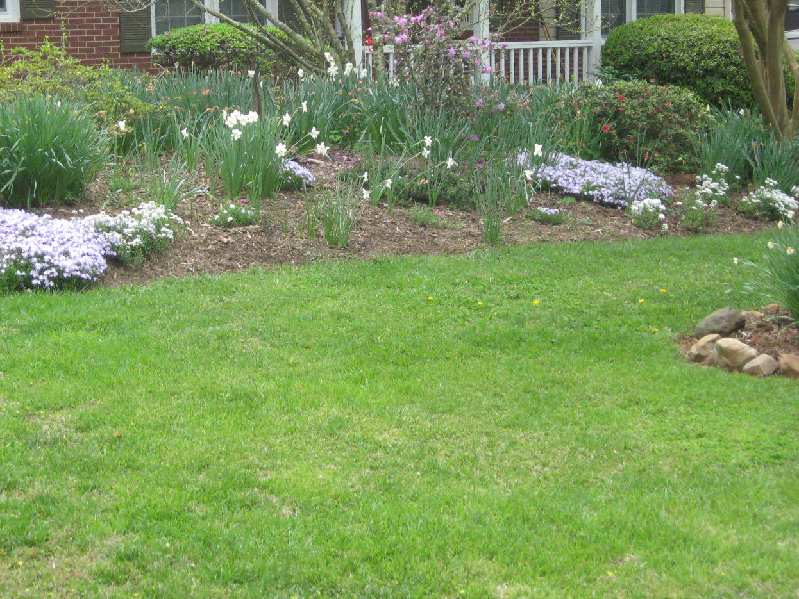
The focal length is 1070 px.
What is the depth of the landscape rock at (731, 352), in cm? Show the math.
Opposite edges: (714, 344), (758, 355)
Real span ≈ 22.8 cm
Apparent span = √((758 − 714)² + (355 − 344)²) = 45 px
Depth = focal length × real span / apparent span = 1070 × 22.8 / 45 = 542.1 cm
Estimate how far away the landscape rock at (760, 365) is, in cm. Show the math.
Opposite edges: (744, 364), (778, 369)
Real span ≈ 16.8 cm
Apparent span = √((778 − 744)² + (369 − 364)²) = 34 px
Depth = focal length × real span / apparent span = 1070 × 16.8 / 34 = 528.7 cm
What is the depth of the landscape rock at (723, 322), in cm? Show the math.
Opposite edges: (695, 337), (740, 311)
Real span ≈ 28.4 cm
Apparent span = √((740 − 695)² + (337 − 311)²) = 52 px
Depth = focal length × real span / apparent span = 1070 × 28.4 / 52 = 584.4 cm
